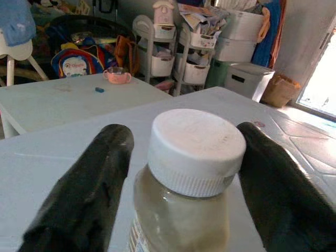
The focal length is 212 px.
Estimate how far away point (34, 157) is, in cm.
24.8
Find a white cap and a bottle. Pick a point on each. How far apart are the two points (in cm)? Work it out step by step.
White cap: pixel (195, 150), depth ≈ 6.9 cm
Bottle: pixel (183, 194), depth ≈ 7.5 cm
Difference across the image ≈ 1.7 cm
Depth difference = 7.5 - 6.9 = 0.6 cm
Straight-line distance = √(difference across the image² + depth difference²) = √(1.7² + 0.6²) = 1.8 cm
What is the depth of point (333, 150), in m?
0.395
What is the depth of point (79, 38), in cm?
136.7
